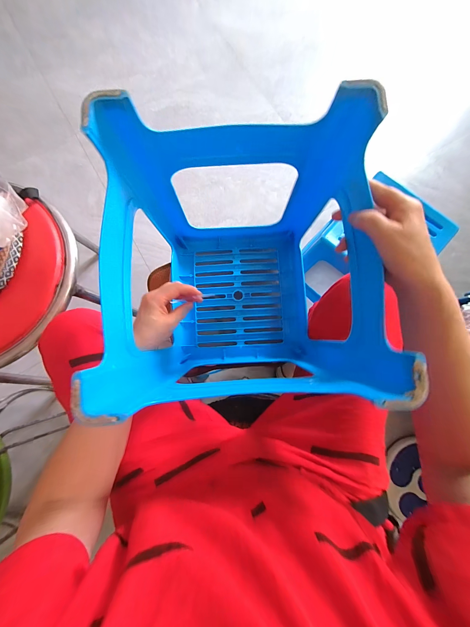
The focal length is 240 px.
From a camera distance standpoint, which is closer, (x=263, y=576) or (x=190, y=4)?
(x=263, y=576)

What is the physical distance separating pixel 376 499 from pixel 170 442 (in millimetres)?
340

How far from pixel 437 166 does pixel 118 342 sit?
141.6 centimetres

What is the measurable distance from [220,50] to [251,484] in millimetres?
1632

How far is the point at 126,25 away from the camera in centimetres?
115.2

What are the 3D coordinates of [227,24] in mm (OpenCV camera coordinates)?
(-34, -1365, 1144)

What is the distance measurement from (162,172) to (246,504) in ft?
1.463

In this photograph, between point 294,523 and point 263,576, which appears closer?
point 263,576

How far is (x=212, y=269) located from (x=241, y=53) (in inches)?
48.10

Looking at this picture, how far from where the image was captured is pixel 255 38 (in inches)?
43.80

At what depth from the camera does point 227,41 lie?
1.117m

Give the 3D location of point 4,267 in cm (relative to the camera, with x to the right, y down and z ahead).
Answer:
(-42.2, -8.5, 44.4)

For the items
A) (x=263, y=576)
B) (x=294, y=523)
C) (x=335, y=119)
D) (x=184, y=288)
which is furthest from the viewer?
(x=184, y=288)

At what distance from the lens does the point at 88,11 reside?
1175mm

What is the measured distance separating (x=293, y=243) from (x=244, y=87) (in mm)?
1006

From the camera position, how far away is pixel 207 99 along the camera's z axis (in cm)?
105.4

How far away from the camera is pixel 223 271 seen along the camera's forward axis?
1.772 feet

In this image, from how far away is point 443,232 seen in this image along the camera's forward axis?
618 millimetres

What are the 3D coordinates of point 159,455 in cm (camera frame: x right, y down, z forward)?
(-12.2, 22.9, 39.2)

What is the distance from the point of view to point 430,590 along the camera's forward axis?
7.40 inches

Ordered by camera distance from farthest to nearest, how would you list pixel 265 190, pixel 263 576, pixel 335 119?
pixel 265 190
pixel 335 119
pixel 263 576

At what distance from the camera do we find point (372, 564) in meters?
0.206
